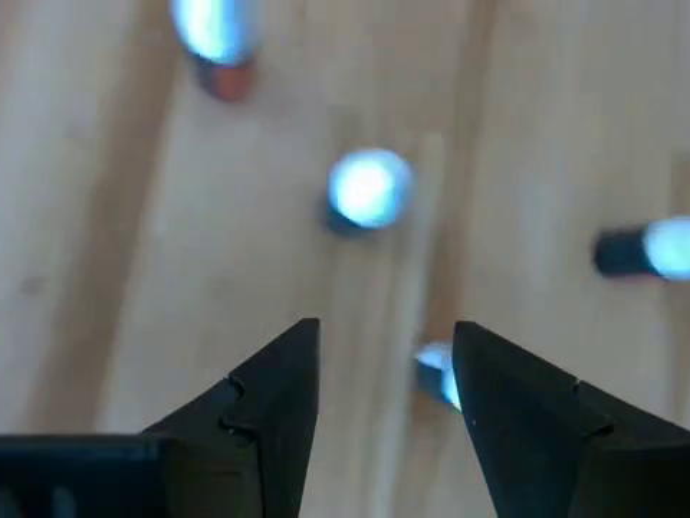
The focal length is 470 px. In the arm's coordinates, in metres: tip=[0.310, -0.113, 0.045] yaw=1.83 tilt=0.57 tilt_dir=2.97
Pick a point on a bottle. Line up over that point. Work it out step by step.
Bottle: pixel (686, 246)
Spot straight below the gripper: (352, 344)
Error right in the image ≈ 0.092 m
Error up in the image ≈ 0.027 m
Image right, in the arm's axes = (cos(yaw), sin(yaw)) = (cos(1.83), sin(1.83)) = (-0.256, 0.967)
Image up, in the arm's axes = (-sin(yaw), cos(yaw)) = (-0.967, -0.256)
Move = error right × image right + error up × image up = 0.092 × (-0.256, 0.967) + 0.027 × (-0.967, -0.256) = (-0.050, 0.082) m
New position = tip + move = (0.310, -0.113) + (-0.050, 0.082) = (0.260, -0.031) m
Distance to move = √((-0.050)² + 0.082²) = 0.096 m
Already lined up (within 0.02 m)? 0.096 ≥ 0.02, so no
